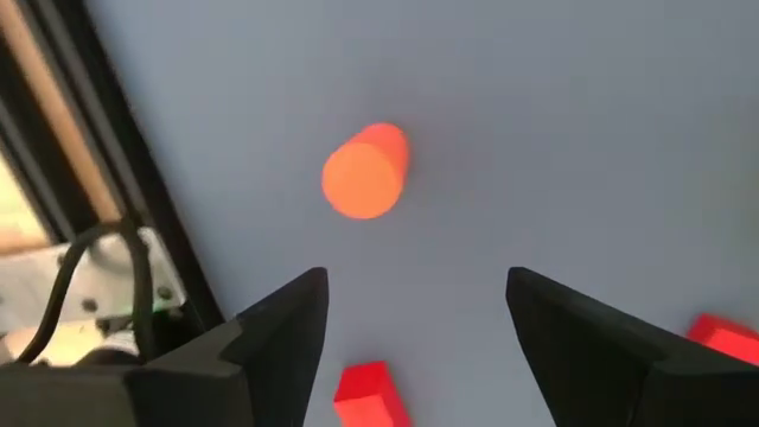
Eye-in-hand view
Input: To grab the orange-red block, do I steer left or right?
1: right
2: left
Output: 2: left
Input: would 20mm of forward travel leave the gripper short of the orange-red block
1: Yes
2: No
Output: 1: Yes
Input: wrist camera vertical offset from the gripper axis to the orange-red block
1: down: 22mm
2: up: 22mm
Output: 2: up: 22mm
